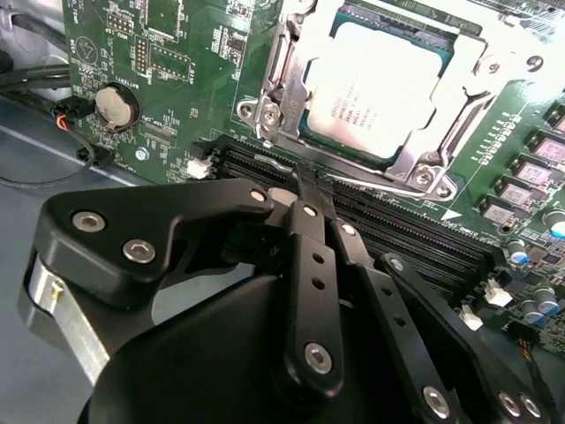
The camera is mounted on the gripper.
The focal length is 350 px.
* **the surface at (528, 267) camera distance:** 16 centimetres
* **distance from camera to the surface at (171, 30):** 15 centimetres
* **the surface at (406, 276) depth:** 11 centimetres
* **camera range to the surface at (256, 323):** 7 centimetres
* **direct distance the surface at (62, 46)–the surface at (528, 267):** 26 centimetres
